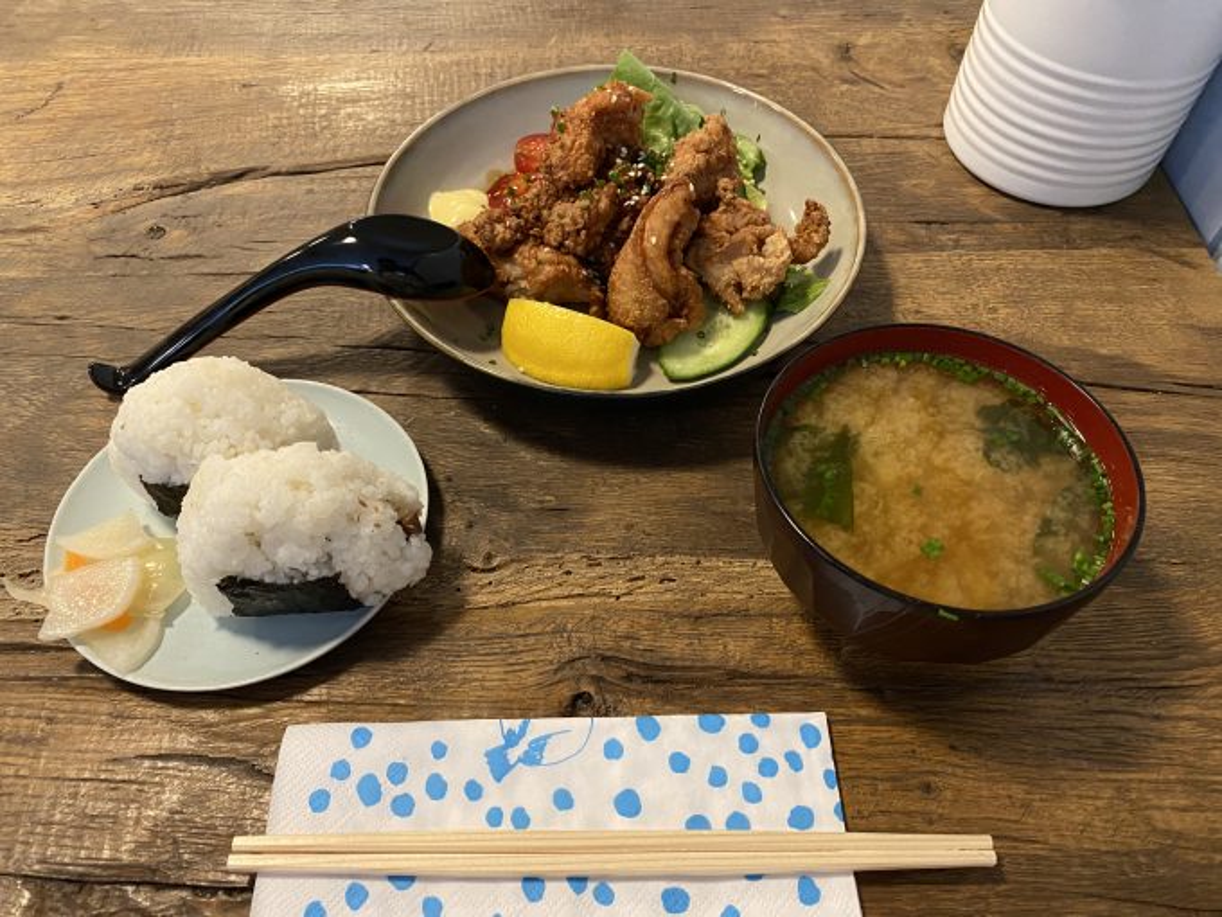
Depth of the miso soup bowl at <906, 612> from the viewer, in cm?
33.6 cm.
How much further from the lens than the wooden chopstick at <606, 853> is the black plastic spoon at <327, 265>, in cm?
10.9 cm.
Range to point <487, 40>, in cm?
61.8 cm.
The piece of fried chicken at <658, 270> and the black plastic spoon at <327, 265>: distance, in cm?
12.1 cm.
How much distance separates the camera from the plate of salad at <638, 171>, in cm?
48.0 cm.
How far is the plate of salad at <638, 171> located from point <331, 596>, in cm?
21.0 cm.
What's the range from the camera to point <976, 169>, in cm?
53.3 cm.
